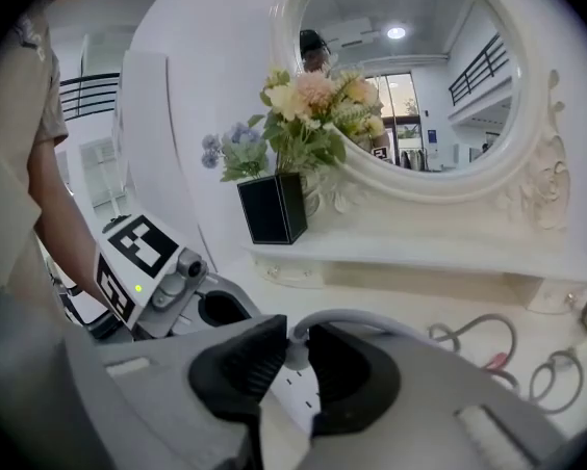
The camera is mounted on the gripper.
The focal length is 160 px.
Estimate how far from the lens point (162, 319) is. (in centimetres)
Depth: 10.6 cm.
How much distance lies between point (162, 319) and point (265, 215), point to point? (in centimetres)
About 20.8 cm, straight-line.
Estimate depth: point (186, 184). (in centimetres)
It's roughly 73.4 cm from the lens.
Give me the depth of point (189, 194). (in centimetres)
It's roughly 75.0 cm from the lens.
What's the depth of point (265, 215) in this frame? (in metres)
The depth is 0.271 m.
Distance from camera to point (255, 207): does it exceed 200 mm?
Yes
